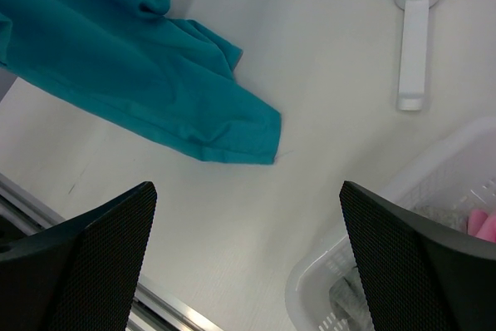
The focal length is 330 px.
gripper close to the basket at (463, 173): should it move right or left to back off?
Left
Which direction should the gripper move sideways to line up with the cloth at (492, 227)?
Right
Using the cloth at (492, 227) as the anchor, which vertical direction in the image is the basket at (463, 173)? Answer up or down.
Up
